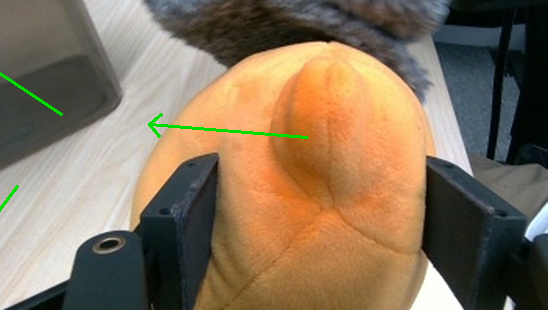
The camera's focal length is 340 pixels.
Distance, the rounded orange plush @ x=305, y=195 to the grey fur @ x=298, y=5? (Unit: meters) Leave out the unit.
0.071

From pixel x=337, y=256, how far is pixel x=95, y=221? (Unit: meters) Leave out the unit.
0.187

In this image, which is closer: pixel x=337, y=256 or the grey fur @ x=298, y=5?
pixel x=337, y=256

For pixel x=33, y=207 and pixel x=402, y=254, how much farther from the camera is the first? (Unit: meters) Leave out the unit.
0.147

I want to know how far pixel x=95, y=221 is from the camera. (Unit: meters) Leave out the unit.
0.215

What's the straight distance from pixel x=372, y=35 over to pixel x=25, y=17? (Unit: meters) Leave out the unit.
0.212

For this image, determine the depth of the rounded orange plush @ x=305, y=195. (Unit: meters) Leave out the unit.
0.084

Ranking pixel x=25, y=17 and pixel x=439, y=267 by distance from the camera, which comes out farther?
pixel x=25, y=17

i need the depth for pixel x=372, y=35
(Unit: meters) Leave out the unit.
0.124

